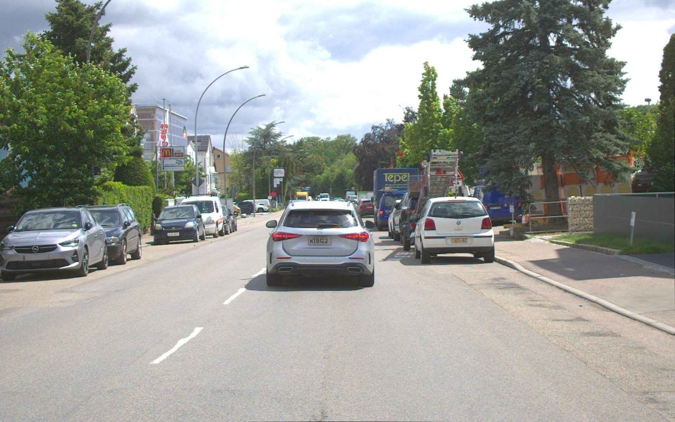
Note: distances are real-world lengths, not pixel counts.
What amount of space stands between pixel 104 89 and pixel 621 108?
18.2m

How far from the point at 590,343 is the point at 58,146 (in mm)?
31680

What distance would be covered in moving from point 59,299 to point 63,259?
4.76 metres

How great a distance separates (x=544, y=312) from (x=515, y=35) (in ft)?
90.8

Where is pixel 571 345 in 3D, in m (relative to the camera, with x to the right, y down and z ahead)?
(2.45, 1.43, 12.50)

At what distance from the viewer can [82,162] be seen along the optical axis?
42.5m

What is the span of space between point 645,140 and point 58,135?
20608 mm

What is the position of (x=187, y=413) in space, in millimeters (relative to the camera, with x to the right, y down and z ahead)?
(-1051, 1464, 8585)

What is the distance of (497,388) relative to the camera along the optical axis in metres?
9.83

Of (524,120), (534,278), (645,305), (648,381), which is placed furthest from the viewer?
(524,120)

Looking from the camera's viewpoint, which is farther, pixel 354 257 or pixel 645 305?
pixel 354 257

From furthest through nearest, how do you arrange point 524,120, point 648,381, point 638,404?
1. point 524,120
2. point 648,381
3. point 638,404

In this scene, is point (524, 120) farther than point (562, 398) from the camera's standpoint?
Yes

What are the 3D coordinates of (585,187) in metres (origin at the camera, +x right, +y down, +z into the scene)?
(9.08, -0.69, 43.74)

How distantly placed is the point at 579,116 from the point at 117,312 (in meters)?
27.6

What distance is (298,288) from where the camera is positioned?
2093 cm

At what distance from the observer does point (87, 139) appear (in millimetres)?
42201

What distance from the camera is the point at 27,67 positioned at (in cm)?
4250

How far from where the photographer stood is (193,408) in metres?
9.00

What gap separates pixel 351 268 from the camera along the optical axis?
18947 millimetres

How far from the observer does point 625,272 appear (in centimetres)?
2211

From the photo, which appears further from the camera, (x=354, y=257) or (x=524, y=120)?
(x=524, y=120)

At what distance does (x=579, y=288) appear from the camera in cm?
1955
